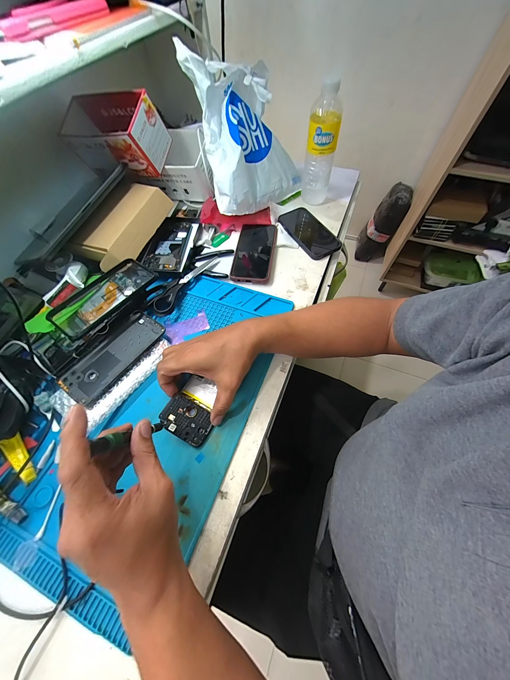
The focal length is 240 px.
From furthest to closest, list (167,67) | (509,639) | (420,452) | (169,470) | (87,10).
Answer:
1. (167,67)
2. (87,10)
3. (169,470)
4. (420,452)
5. (509,639)

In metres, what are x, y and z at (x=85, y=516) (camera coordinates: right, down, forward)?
(-0.124, 0.129, 0.176)

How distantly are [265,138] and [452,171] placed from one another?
2.218 feet

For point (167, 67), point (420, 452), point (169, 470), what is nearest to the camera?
point (420, 452)

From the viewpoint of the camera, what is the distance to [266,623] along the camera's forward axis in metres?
0.424

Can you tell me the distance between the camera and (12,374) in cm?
36.8

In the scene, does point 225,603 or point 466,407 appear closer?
point 466,407

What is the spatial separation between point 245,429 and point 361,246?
1.374 metres

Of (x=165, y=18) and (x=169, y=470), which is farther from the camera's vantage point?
(x=165, y=18)

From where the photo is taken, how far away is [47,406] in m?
0.352

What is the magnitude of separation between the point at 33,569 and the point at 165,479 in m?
0.220

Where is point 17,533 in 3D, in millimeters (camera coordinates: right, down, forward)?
(-290, 237, 296)

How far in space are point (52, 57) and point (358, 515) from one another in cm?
72.2

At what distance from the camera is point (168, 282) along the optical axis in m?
0.467

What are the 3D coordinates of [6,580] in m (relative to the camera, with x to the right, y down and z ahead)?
(-0.284, 0.275, 0.277)

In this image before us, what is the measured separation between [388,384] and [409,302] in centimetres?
85.3

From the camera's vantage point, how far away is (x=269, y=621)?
425mm

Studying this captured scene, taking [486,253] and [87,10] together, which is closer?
[87,10]

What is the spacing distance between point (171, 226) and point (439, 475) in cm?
62.1

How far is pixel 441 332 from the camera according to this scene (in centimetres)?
28.7

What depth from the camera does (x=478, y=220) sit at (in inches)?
35.69

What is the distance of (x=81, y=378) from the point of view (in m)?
0.368

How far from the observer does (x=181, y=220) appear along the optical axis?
0.557 meters
